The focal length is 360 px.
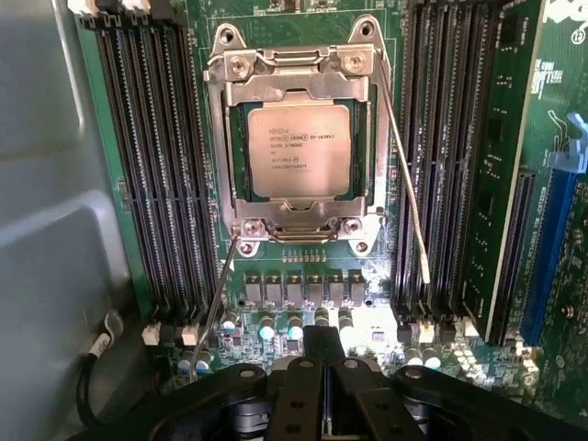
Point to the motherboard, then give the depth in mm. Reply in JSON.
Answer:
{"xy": [302, 285], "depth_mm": 183}

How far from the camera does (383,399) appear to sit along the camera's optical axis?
0.274 feet

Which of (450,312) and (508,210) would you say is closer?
(508,210)

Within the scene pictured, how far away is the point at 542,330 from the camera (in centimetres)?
17.4

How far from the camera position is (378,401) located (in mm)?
83

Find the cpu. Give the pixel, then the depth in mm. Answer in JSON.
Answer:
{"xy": [299, 152], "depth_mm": 154}

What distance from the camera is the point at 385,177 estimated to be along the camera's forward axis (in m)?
0.16

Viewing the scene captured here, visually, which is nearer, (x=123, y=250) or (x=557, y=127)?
(x=557, y=127)

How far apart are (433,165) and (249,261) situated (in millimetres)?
97

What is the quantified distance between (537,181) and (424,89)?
68 millimetres

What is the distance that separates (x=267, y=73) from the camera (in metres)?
0.15

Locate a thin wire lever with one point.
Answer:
[410, 191]

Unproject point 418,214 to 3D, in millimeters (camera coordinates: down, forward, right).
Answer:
(-5, 166, 58)

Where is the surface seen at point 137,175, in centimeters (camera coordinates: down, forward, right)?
(-2.3, 16.6, -7.2)

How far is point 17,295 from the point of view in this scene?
12.2 cm

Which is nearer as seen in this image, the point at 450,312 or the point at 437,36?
the point at 437,36

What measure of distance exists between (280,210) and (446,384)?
0.10 meters

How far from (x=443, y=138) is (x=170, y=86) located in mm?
119

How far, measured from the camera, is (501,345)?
7.12 inches

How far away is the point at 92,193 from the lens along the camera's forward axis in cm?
16.4
